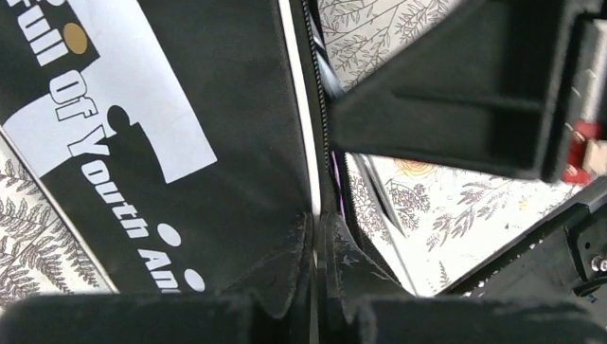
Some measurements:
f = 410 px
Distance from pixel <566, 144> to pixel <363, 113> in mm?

around 65 millimeters

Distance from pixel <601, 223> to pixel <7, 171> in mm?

around 427 millimeters

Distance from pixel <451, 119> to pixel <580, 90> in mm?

around 40 millimeters

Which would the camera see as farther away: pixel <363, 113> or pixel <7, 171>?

pixel <7, 171>

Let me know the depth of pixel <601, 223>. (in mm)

around 332 millimeters

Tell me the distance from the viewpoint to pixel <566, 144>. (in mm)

around 119 millimeters

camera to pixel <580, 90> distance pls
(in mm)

around 114 millimeters

